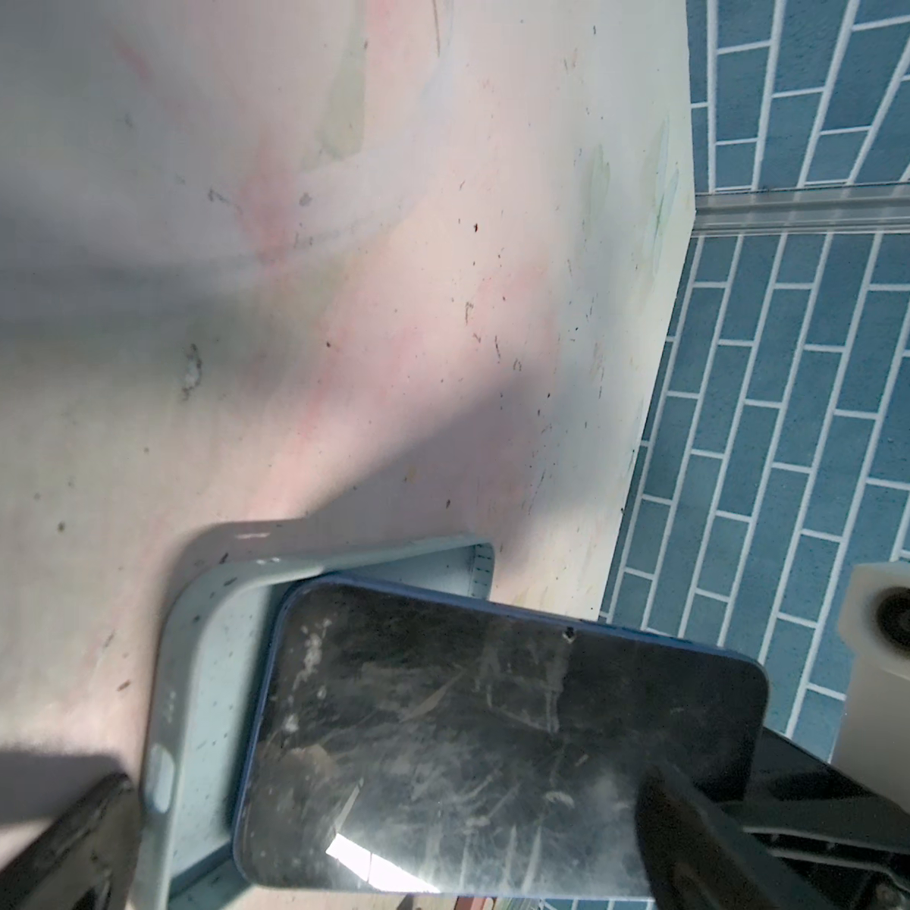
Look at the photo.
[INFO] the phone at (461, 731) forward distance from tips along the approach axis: 2.5 centimetres
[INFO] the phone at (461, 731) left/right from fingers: right 2.0 centimetres
